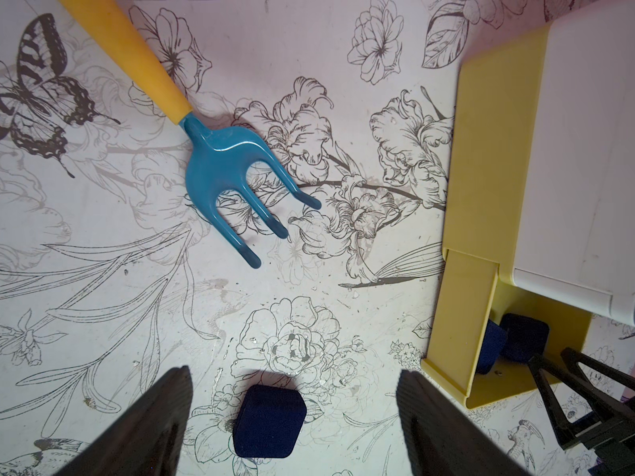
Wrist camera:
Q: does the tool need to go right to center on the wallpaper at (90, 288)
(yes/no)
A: no
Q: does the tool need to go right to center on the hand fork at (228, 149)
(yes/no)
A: no
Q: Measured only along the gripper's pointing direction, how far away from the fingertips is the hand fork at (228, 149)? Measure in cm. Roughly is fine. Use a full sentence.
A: Counting only the direction the gripper points, the hand fork at (228, 149) is ahead of the jaw tips by 14 cm.
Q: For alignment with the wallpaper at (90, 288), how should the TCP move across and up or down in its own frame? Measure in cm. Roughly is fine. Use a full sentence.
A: The alignment correction needed for the wallpaper at (90, 288) in the gripper's own frame is 15 cm to the left and 3 cm down.
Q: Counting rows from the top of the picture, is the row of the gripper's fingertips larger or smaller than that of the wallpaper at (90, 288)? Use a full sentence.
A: The row number is larger for the gripper's fingertips.
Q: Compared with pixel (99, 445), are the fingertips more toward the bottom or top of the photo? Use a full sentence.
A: The fingertips are nearer the top of the photo than pixel (99, 445).
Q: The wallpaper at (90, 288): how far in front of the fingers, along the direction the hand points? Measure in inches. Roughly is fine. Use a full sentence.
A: Measured along the approach axis, the fingertips are short of the wallpaper at (90, 288) by 4 in.
